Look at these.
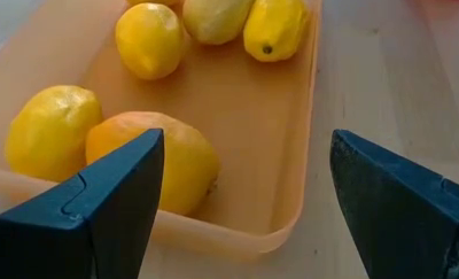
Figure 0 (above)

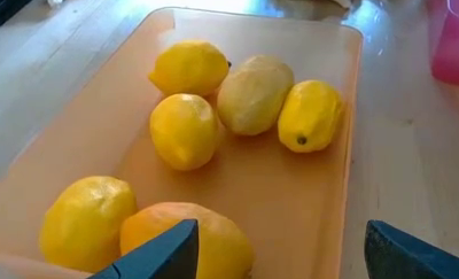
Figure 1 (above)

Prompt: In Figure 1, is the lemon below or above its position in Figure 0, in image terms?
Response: below

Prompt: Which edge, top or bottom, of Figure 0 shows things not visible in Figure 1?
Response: bottom

